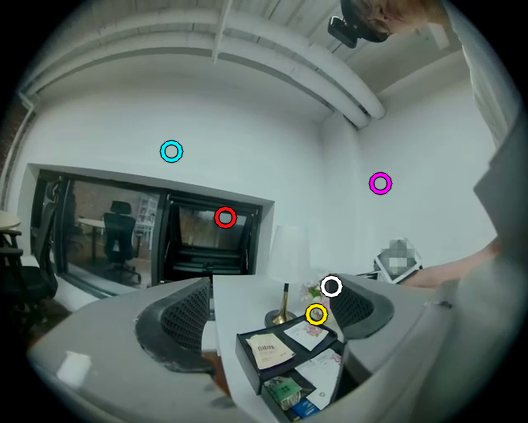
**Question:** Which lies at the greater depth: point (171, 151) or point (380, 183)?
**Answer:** point (380, 183)

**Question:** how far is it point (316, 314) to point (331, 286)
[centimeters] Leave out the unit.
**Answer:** 50.2

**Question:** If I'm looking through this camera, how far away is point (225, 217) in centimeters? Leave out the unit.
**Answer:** 138.2

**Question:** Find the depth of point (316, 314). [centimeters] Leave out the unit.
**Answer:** 39.5

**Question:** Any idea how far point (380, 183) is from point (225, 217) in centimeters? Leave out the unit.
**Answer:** 160.8

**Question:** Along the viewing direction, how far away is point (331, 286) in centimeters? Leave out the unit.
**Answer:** 8.0

